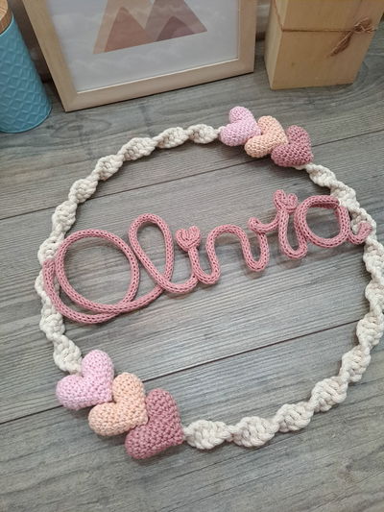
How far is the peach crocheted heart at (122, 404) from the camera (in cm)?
27.7
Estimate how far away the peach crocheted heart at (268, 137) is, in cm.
39.9
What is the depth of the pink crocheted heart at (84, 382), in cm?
28.5
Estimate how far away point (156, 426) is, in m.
0.258
